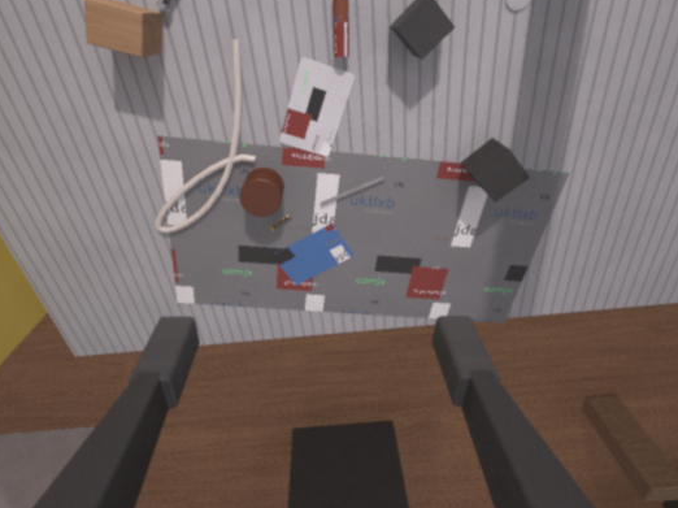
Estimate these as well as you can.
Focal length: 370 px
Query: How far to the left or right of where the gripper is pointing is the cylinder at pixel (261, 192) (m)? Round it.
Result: 0.06 metres to the left
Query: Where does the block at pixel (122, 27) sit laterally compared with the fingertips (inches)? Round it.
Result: 6 inches to the left
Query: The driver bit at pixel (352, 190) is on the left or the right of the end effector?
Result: right
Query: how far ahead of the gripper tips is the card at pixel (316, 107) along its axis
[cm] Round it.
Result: about 30 centimetres
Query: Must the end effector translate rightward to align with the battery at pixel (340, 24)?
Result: yes
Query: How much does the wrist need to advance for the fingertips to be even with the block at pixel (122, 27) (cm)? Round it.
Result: about 26 centimetres
